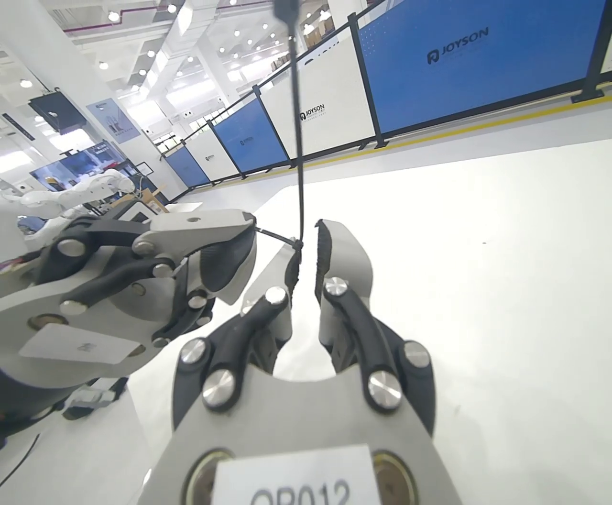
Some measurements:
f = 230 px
I'd like the distance from the camera to the surface at <389, 120>. Roughly is fine. Say it as you would aloud. Two hundred twelve centimetres
Which is the more distant of the surface at <238, 230> and the surface at <355, 91>? The surface at <355, 91>
How far from the camera would you say the surface at <84, 328> is? Roughly is fine. Say it as you would aloud. Ten centimetres
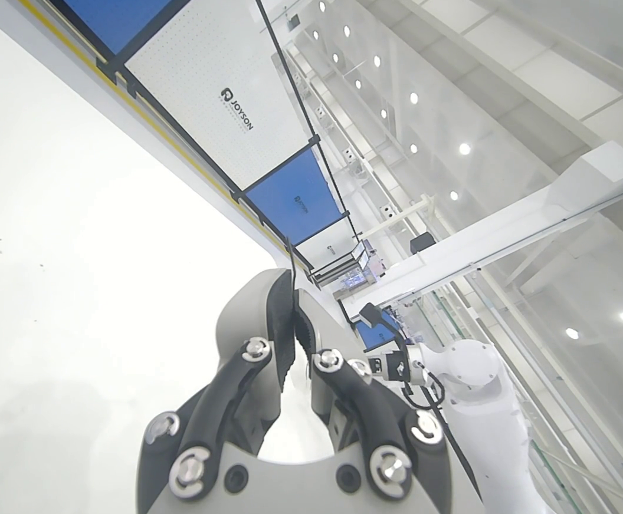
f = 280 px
I'd like the distance from the camera to the surface at <297, 55>. Roughly is fine. Say it as you would aloud. Six hundred fifty-one centimetres
Which is the more distant of the surface at <138, 339> and the surface at <346, 386>? The surface at <138, 339>
How far from the camera would you say the surface at <584, 178> is? Roughly is fine. Say it as you would aloud. Three hundred eight centimetres
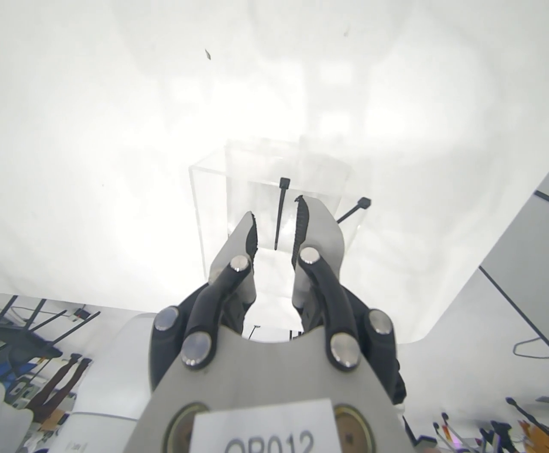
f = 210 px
I'd like the distance from the camera to the surface at <139, 321>. Roughly is fine. Say it as you would aloud. Fifty centimetres
Which is the more distant of the surface at <269, 155> and the surface at <339, 37>? The surface at <269, 155>
How far from the camera would you say the surface at <369, 30> is? Roughly is fine. Say it as you would aloud. Nine centimetres
